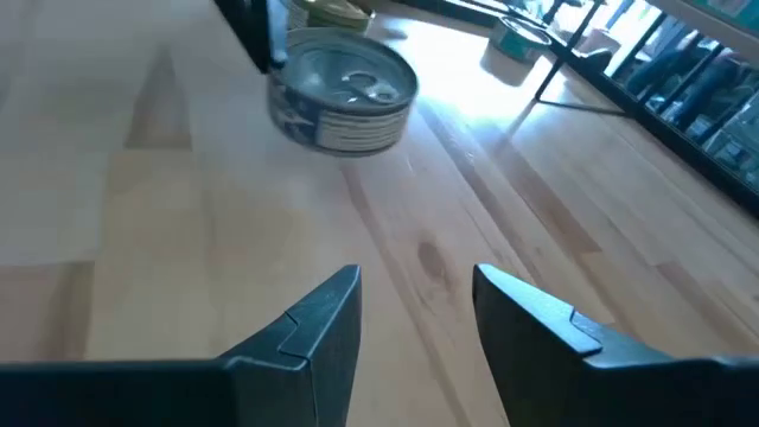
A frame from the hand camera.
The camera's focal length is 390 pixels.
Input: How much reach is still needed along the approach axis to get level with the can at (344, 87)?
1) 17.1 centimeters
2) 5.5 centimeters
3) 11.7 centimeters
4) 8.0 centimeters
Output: 3)
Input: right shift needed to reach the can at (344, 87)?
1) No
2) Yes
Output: 1)
